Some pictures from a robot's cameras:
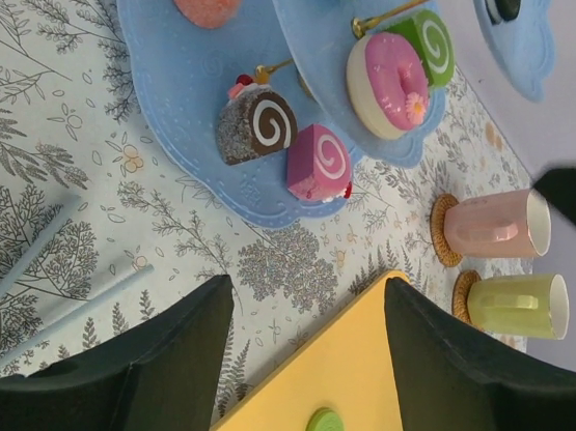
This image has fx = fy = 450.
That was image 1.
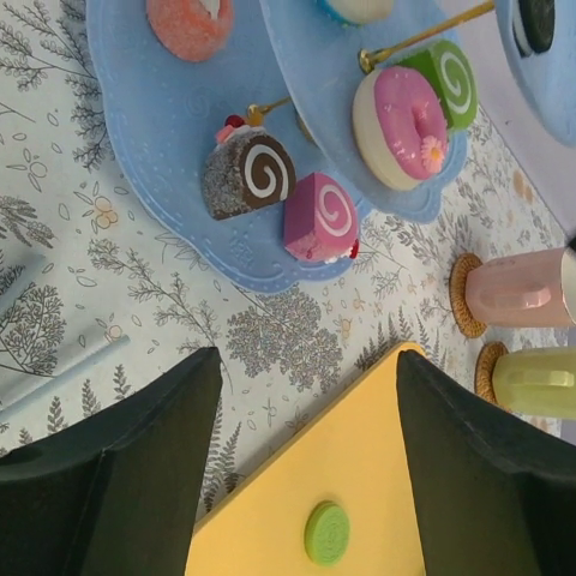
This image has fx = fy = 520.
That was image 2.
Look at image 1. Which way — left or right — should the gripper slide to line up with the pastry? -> Right
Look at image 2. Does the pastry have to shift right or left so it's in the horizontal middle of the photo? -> Left
